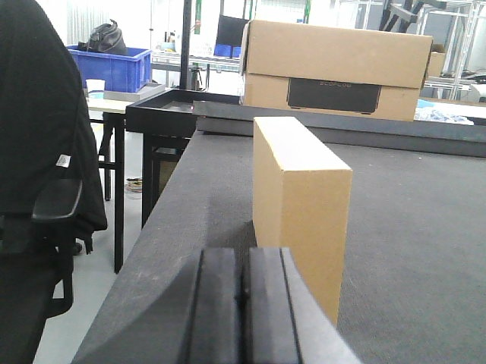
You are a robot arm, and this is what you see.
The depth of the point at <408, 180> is 772 mm.
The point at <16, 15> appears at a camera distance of 858 mm.
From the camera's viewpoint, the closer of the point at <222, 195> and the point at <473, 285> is the point at <473, 285>.
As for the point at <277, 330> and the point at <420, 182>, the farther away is the point at <420, 182>.
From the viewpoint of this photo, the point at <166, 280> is 385 mm away.
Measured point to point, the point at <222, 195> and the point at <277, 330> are 536 mm apart.
